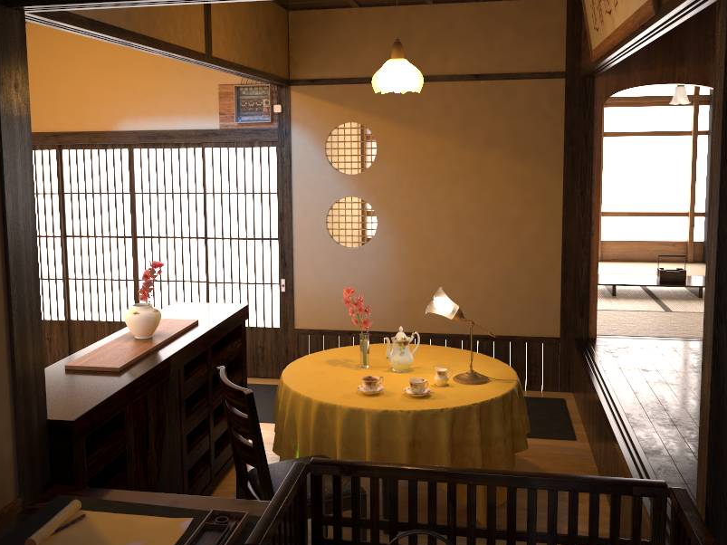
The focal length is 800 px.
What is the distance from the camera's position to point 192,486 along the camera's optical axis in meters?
4.22

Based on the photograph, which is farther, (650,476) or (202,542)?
(650,476)

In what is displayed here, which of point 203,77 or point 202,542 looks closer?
point 202,542

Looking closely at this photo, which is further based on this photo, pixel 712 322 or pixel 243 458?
pixel 243 458

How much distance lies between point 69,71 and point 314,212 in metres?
2.44

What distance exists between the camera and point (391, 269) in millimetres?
6519

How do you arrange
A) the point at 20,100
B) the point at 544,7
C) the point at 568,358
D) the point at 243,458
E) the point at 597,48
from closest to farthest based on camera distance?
the point at 20,100 < the point at 243,458 < the point at 597,48 < the point at 544,7 < the point at 568,358

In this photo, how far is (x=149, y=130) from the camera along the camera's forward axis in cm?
664

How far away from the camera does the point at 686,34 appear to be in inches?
232

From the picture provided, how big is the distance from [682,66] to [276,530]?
499cm

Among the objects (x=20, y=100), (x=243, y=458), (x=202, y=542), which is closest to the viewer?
(x=202, y=542)

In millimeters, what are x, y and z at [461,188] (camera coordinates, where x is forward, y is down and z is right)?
(6330, -660, 768)

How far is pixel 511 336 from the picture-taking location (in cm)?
645

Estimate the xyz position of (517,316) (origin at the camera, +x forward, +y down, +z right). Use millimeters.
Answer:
(6420, 344, 1213)

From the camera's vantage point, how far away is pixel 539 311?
6389 mm

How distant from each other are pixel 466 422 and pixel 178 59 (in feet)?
8.01

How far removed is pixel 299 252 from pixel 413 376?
241 cm

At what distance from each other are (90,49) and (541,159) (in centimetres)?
383

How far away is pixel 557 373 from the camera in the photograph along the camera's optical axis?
21.1ft

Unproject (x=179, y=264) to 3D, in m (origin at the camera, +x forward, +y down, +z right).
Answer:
(8.84, -0.09, -2.04)

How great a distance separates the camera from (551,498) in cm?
255

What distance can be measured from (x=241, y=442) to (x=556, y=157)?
3.72 metres

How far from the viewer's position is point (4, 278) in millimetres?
2674
